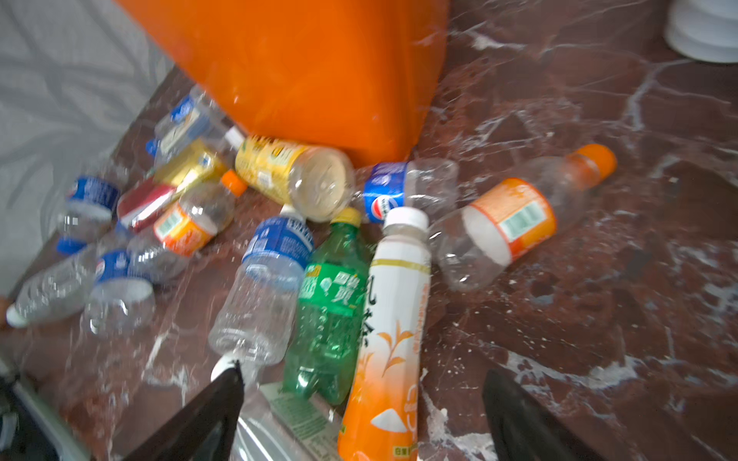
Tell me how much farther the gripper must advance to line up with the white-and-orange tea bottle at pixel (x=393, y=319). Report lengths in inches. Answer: around 3.4 inches
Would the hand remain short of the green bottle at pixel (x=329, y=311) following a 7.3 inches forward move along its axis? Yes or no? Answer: no
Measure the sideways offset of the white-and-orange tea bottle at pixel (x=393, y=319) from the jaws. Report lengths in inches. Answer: 1.1 inches to the right
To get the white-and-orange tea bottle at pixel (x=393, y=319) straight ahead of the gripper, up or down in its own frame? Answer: down
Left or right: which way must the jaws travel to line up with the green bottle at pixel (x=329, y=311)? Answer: left
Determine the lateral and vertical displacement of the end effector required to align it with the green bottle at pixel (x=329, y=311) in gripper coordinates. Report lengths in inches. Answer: 0.9 inches to the left, then 2.5 inches down
